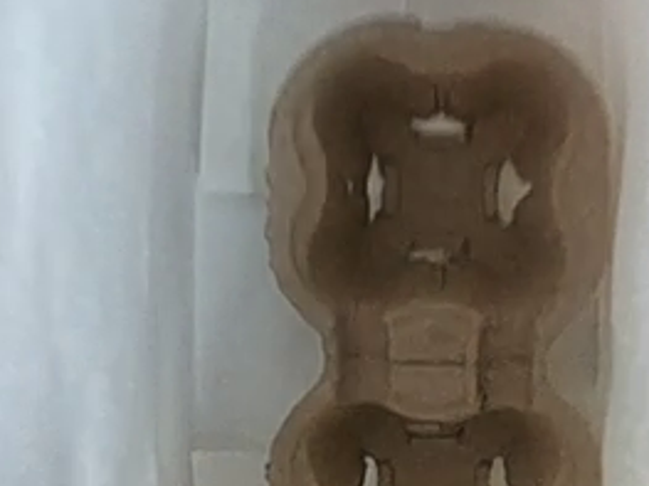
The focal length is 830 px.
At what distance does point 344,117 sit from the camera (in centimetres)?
27.1

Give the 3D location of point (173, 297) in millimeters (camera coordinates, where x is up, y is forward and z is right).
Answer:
(-19, 290, -53)

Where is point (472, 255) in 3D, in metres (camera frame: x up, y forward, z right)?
(-0.005, 0.291, 0.052)

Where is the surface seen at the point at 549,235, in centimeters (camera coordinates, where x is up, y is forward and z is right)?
(0.2, 26.0, 7.1)

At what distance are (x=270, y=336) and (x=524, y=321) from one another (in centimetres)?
10.0

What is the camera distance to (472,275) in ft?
0.92

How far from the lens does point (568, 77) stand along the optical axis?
0.802ft

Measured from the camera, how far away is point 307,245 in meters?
0.26

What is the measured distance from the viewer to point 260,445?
312 millimetres

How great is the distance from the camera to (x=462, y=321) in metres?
0.26

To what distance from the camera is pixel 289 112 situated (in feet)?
0.84

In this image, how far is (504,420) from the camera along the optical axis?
273mm

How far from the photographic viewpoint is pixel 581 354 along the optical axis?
0.959 ft
